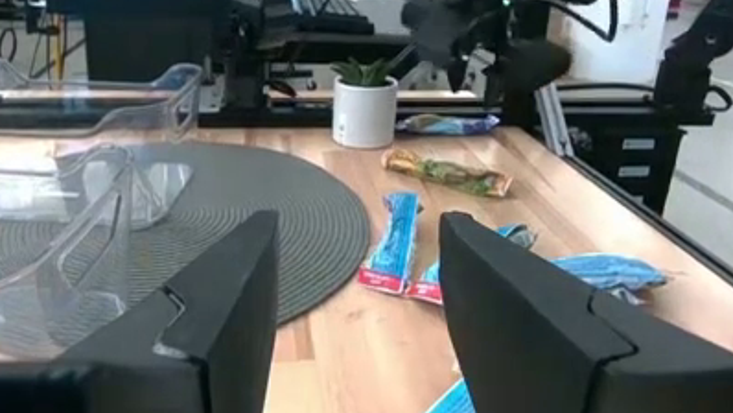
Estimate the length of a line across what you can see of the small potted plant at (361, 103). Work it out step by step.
Actual span ≈ 6.2 cm
Opposite edges: (333, 104), (397, 103)
Span in pixels = √((397 − 333)² + (104 − 103)²) = 64 px
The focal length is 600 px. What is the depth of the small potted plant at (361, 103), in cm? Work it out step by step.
Distance = focal length × actual span / span in pixels = 600 × 6.2 / 64 = 58.1 cm
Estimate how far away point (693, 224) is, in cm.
202.6
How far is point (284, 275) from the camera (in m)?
0.361
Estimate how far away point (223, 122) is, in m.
0.631
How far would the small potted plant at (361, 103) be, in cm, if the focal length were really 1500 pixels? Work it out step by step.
Distance = focal length × actual span / span in pixels = 1500 × 6.2 / 64 = 145.3 cm
